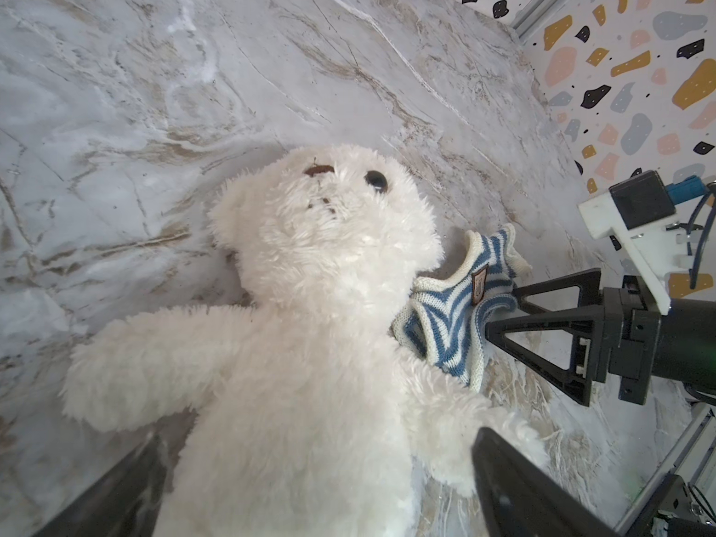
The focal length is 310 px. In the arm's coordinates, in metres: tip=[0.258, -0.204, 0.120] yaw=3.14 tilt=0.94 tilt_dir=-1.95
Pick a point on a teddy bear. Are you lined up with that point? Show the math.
Teddy bear: at (319, 404)
Going straight down, the gripper lands at: (278, 446)
Offset right in the picture ≈ 0.015 m
Offset up in the picture ≈ 0.014 m
Picture right, in the arm's axes = (cos(yaw), sin(yaw)) = (cos(3.14), sin(3.14)) = (-1.000, 0.002)
Picture up, in the arm's axes = (-sin(yaw), cos(yaw)) = (-0.002, -1.000)
Move = offset right × picture right + offset up × picture up = 0.015 × (-1.000, 0.002) + 0.014 × (-0.002, -1.000) = (-0.015, -0.014) m
Target = tip + move = (0.258, -0.204) + (-0.015, -0.014) = (0.243, -0.218) m
Length of the move = √((-0.015)² + (-0.014)²) = 0.021 m
Lined up (within 0.02 m)? 0.021 ≥ 0.02, so no
